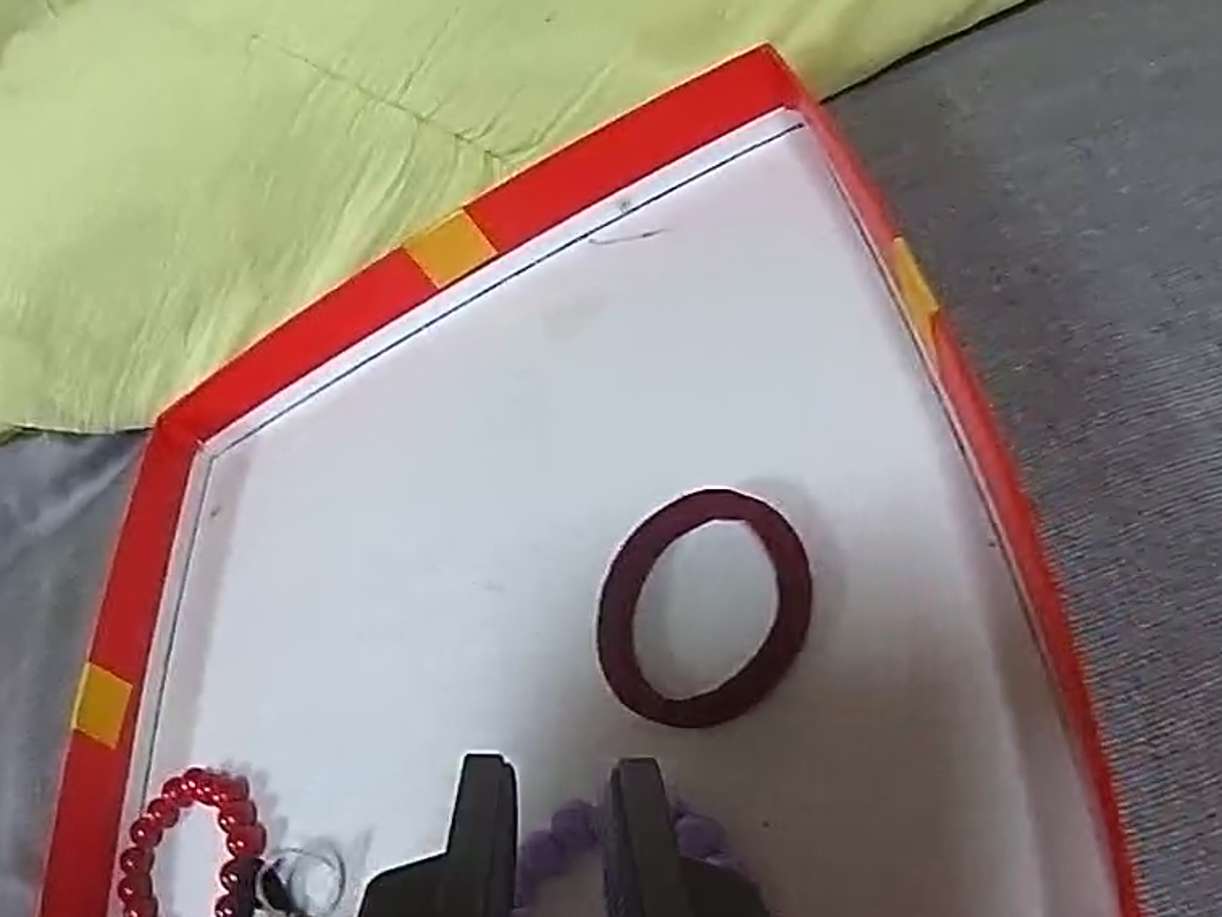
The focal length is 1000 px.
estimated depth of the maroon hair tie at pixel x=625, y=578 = 0.213 m.
